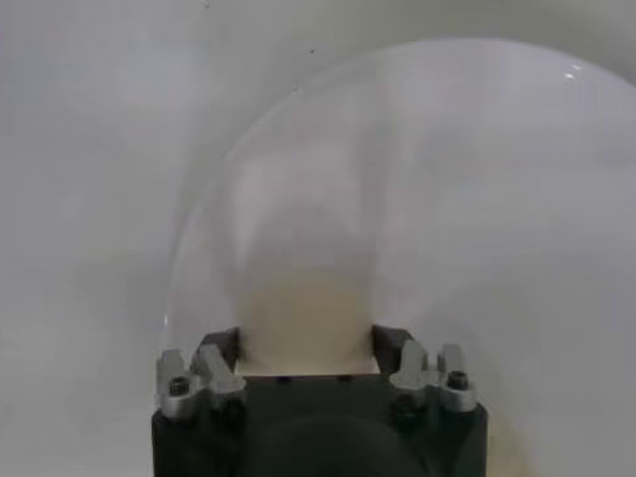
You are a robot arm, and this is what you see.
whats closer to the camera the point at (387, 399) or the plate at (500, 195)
the point at (387, 399)
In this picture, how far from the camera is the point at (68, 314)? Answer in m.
0.250 m
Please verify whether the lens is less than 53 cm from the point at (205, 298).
yes
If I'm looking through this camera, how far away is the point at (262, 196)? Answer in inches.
9.2 in
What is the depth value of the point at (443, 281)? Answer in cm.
25.0 cm
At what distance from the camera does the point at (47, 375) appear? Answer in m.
0.247 m
